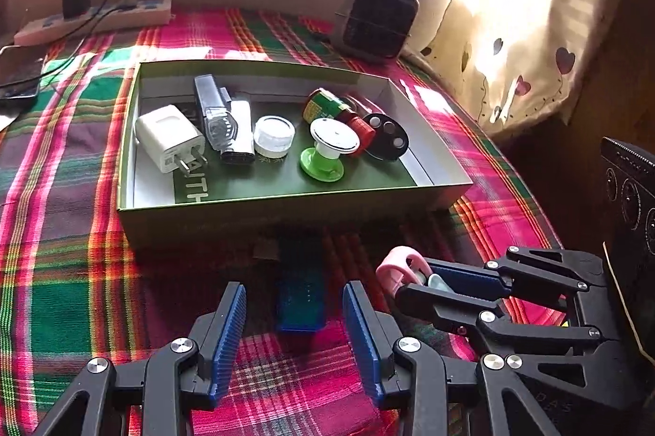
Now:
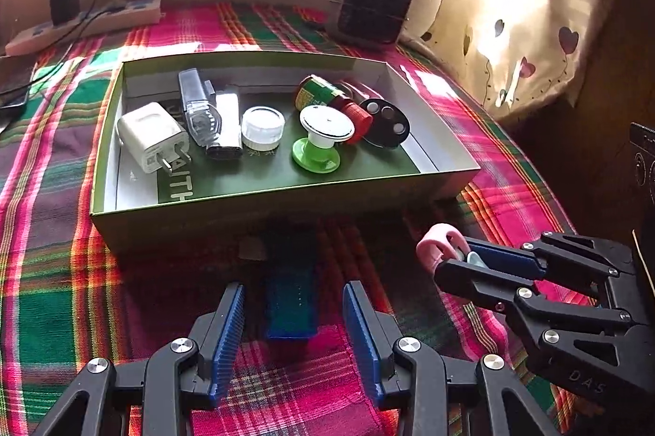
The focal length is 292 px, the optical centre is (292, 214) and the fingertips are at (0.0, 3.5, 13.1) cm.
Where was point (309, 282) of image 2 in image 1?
[317, 281]
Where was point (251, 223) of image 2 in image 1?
[263, 226]
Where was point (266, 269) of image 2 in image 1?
[279, 269]
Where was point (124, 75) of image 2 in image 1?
[140, 76]
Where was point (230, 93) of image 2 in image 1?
[242, 100]
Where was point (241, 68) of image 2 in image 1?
[252, 77]
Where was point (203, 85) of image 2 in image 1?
[219, 91]
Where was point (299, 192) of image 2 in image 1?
[306, 199]
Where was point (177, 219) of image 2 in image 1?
[195, 219]
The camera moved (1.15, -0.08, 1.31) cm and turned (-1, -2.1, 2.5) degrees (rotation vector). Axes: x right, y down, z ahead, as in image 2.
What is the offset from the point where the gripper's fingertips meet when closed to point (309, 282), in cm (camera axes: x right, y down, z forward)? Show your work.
Match in image 1: (317, 281)
Lens distortion: small
Without the rotation = (317, 281) rotated by (1, 2.1, -2.5) degrees = (330, 275)
Disparity in x = 330 − 309 = 21 px
Pixels from centre = 330 − 292 = 38 px
Depth = (focal length × move right − pixels from centre × move ahead) / disparity = (292 × 1.15 − 38 × 1.31) / 21 = (335.8 − 49.78) / 21 = 286.02 / 21 = 13.6 cm
Right of the camera = (x − centre x) × depth / focal length = (309 − 292) × 13.6 / 292 = 0.8 cm
Down from the camera = (y − centre y) × depth / focal length = (282 − 214) × 13.6 / 292 = 3.2 cm
From the fingertips = (right, down, depth) − fingertips = (0.8, 3.2, 13.6) − (0.0, 3.5, 13.1) = (0.8, -0.3, 0.5) cm
Between the fingers? maybe
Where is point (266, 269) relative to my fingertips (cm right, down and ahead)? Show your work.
Match in image 1: (279, 269)
Lens distortion: small
Without the rotation = (279, 269) rotated by (1, 2.1, -2.5) degrees = (292, 264)
Disparity in x = 292 − 266 = 26 px
Pixels from centre = 292 − 292 = 0 px
Depth = (focal length × move right − pixels from centre × move ahead) / disparity = (292 × 1.15 − 0 × 1.31) / 26 = (335.8 − 0) / 26 = 335.8 / 26 = 12.9 cm
Right of the camera = (x − centre x) × depth / focal length = (266 − 292) × 12.9 / 292 = -1.1 cm
Down from the camera = (y − centre y) × depth / focal length = (269 − 214) × 12.9 / 292 = 2.4 cm
From the fingertips = (right, down, depth) − fingertips = (-1.1, 2.4, 12.9) − (0.0, 3.5, 13.1) = (-1.1, -1.1, -0.2) cm
Between the fingers? maybe
